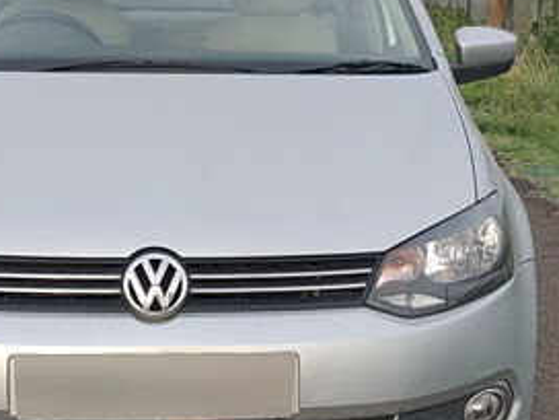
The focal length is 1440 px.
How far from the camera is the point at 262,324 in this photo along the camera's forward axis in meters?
3.07

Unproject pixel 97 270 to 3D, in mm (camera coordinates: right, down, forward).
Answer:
(-391, 130, 3094)

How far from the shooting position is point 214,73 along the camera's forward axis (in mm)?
4095

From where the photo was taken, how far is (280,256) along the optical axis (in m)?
3.11

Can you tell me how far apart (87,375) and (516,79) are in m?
12.2

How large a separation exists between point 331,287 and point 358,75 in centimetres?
112

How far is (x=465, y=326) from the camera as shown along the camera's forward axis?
325cm

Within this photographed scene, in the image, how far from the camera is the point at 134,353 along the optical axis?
9.81ft

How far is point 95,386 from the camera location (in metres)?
3.00

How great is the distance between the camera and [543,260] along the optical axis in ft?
23.3

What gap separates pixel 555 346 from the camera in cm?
549

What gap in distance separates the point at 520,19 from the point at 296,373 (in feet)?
62.6

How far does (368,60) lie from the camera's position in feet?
14.1

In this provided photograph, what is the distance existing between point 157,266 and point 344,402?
1.63 ft

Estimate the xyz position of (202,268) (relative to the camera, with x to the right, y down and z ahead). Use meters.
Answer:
(-0.17, 0.13, 3.11)

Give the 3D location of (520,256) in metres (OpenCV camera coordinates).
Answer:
(0.58, 0.11, 3.49)

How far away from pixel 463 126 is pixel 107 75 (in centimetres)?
101

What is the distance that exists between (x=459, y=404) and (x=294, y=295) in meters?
0.48
